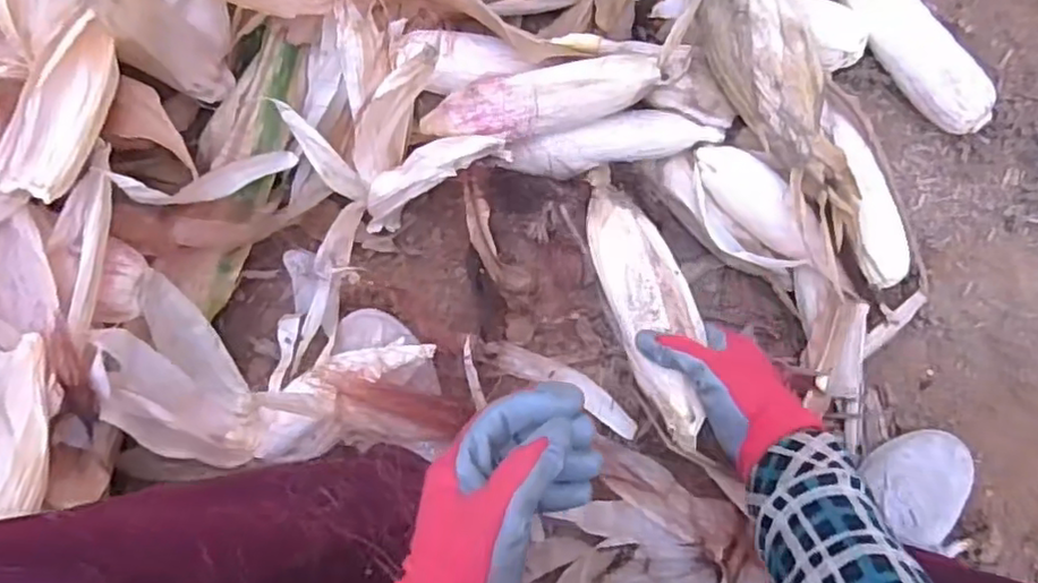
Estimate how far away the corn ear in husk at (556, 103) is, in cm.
61.9
